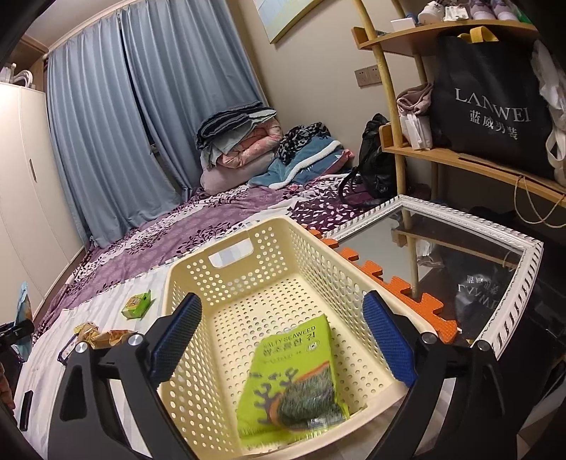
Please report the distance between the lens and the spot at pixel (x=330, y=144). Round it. The z-distance from the camera to the spot at pixel (x=330, y=144) is 115 cm.
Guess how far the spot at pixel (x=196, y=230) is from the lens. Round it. The depth at the spot at pixel (x=196, y=230) is 100 cm.
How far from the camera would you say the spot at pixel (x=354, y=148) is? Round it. The spot at pixel (x=354, y=148) sits 107 cm from the camera.
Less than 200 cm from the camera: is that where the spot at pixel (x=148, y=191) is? Yes
